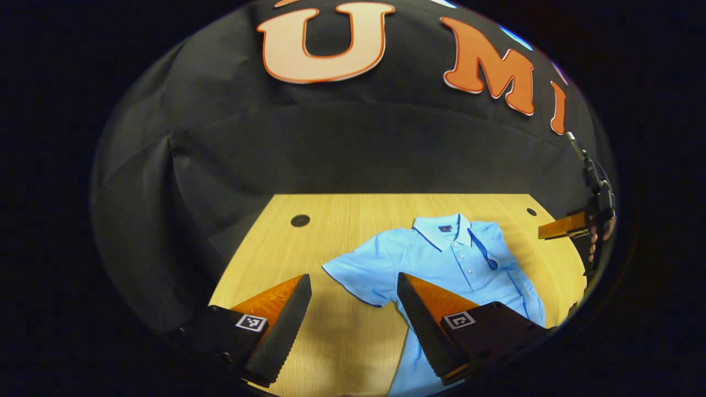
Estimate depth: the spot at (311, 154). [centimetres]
Around 45.2 centimetres.
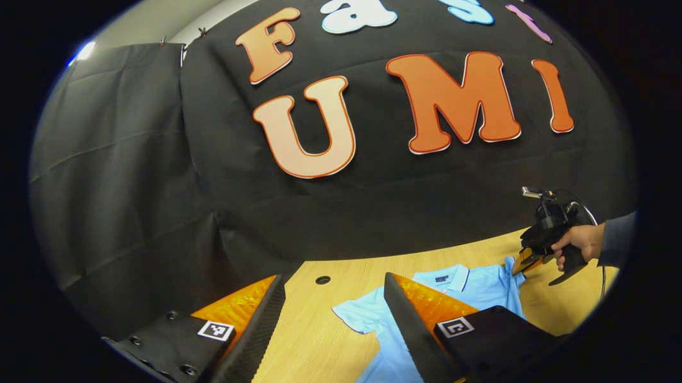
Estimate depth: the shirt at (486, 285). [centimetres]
Around 36.6 centimetres.
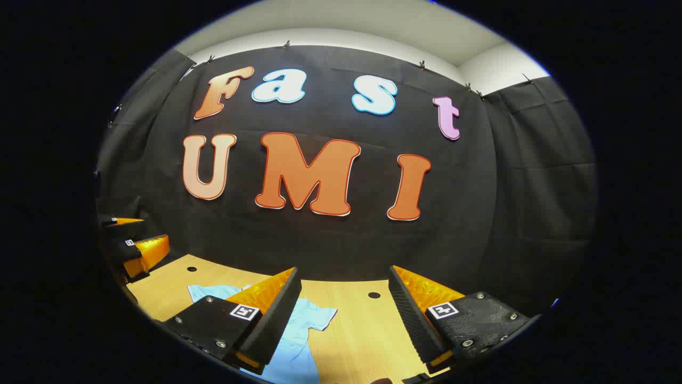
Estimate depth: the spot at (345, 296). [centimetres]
Around 57.5 centimetres.
